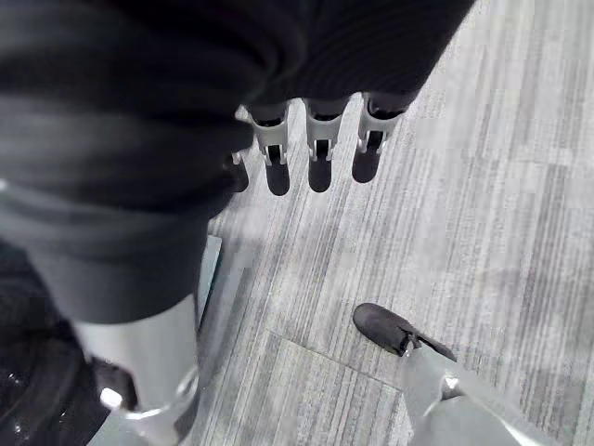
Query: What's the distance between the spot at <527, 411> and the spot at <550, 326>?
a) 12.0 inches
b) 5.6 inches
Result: b
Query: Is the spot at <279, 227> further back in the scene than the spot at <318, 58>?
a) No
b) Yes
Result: b
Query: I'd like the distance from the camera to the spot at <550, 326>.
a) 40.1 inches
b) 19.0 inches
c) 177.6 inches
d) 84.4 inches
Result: b
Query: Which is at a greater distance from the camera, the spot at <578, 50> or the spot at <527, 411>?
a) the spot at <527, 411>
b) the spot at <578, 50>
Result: b
